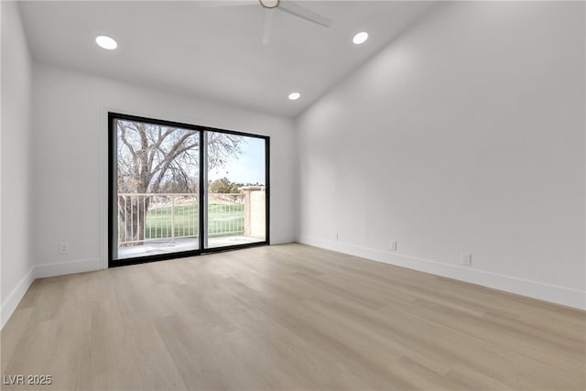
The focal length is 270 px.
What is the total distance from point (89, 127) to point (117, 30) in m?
1.16

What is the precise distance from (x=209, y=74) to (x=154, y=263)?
2583 millimetres

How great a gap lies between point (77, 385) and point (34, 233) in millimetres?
2402

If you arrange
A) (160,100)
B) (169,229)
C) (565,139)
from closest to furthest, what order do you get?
(565,139) < (160,100) < (169,229)

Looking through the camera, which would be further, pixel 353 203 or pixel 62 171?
pixel 353 203

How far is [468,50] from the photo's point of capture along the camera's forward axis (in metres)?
2.79

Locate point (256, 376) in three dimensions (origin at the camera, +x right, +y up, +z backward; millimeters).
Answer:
(-179, -895, -1323)

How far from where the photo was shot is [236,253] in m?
4.13

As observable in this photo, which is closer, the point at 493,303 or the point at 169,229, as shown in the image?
the point at 493,303

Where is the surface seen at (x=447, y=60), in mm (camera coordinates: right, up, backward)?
(1702, 1485, -2957)

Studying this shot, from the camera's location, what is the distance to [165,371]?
1.36m

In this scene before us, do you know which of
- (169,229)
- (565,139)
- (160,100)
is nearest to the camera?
(565,139)

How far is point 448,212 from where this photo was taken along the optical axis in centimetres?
294

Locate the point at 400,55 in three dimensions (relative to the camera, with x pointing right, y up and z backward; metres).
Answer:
(1.37, 1.78, -3.41)

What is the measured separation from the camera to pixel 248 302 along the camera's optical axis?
2252mm

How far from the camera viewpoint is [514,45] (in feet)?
8.16

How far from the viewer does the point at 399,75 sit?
342cm

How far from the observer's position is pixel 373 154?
3721 mm

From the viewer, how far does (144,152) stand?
4215 millimetres

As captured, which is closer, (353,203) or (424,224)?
(424,224)

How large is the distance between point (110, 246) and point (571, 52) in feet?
16.4

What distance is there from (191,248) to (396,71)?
387 cm

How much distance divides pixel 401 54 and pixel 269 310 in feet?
11.1
